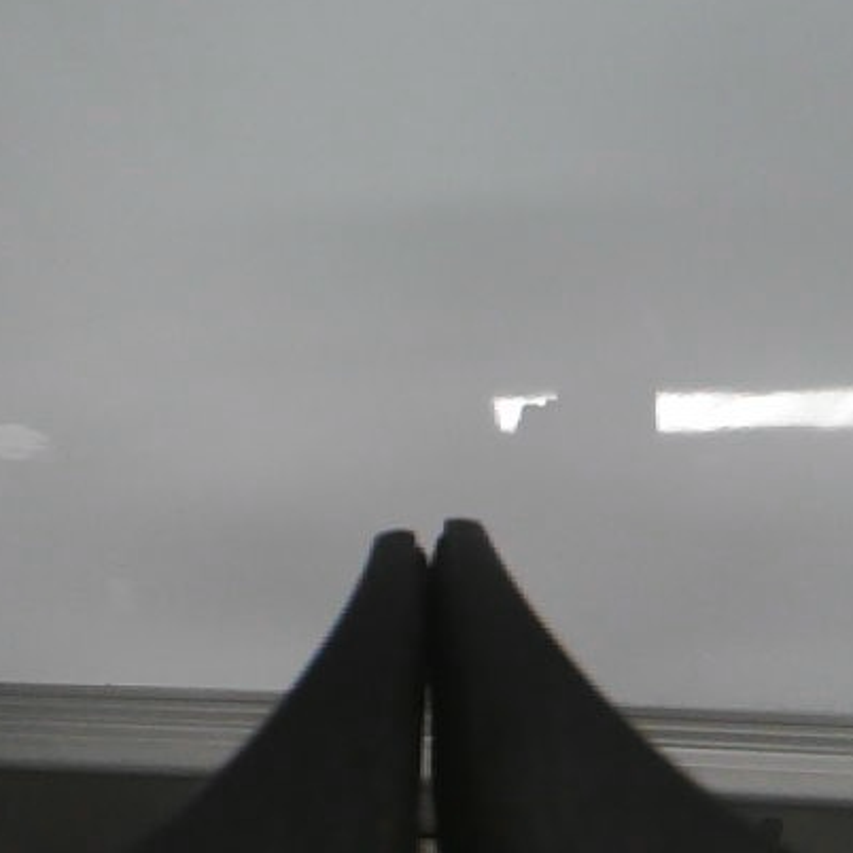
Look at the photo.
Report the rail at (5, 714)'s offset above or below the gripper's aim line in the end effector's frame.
Offset is 0.114 m down.
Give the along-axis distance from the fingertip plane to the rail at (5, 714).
About 0.115 m along the axis.
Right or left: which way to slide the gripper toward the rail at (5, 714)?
From what I can see, left.
